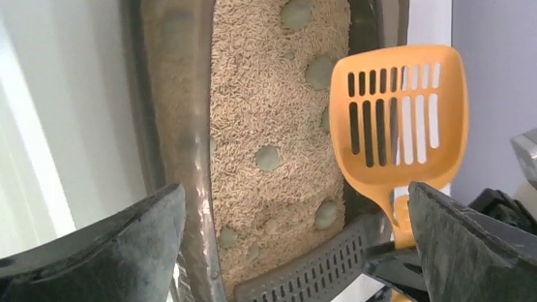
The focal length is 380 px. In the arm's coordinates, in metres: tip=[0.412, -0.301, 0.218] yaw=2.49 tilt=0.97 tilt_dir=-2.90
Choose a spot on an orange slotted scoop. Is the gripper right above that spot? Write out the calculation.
Orange slotted scoop: at (399, 104)
Where the gripper would land: (155, 147)
Error right in the image ≈ 0.154 m
Error up in the image ≈ 0.023 m
Image right, in the arm's axes = (cos(yaw), sin(yaw)) = (cos(2.49), sin(2.49)) = (-0.795, 0.606)
Image up, in the arm's axes = (-sin(yaw), cos(yaw)) = (-0.606, -0.795)
Move = error right × image right + error up × image up = 0.154 × (-0.795, 0.606) + 0.023 × (-0.606, -0.795) = (-0.136, 0.075) m
Goal = tip + move = (0.412, -0.301) + (-0.136, 0.075) = (0.276, -0.226) m
Distance to move = √((-0.136)² + 0.075²) = 0.155 m
Lined up (within 0.02 m)? 0.155 ≥ 0.02, so no
